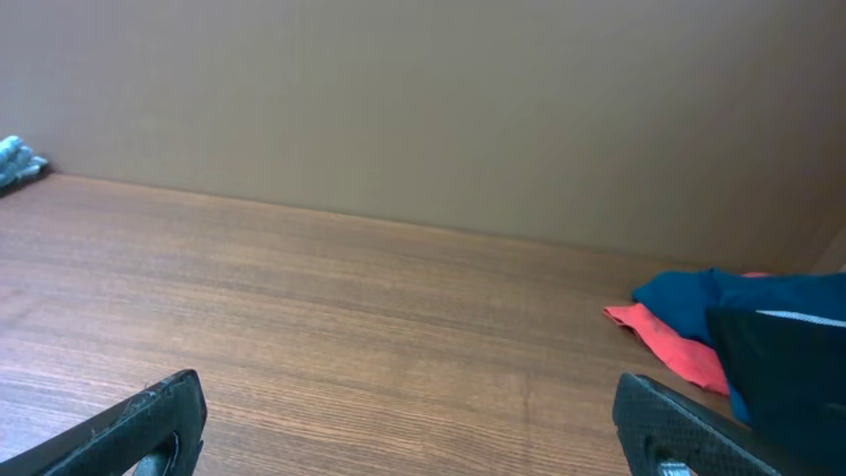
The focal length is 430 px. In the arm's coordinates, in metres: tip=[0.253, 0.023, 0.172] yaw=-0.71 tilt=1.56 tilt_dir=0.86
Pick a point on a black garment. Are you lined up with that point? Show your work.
Black garment: pixel (783, 355)
Spot straight below the gripper: below the picture
Error right in the picture: about 0.312 m
Error up in the picture: about 0.203 m
Picture right, in the arm's axes = (cos(yaw), sin(yaw)) = (cos(-0.71), sin(-0.71)) = (0.758, -0.652)
Picture up, in the arm's axes = (-sin(yaw), cos(yaw)) = (0.652, 0.758)
Move = error right * picture right + error up * picture up = 0.312 * (0.758, -0.652) + 0.203 * (0.652, 0.758) = (0.369, -0.050) m
New position = tip + move = (0.253, 0.023) + (0.369, -0.050) = (0.622, -0.027) m
Length of the move = sqrt(0.369^2 + (-0.050)^2) = 0.372 m
Lined up (within 0.02 m)? 0.372 >= 0.02, so no
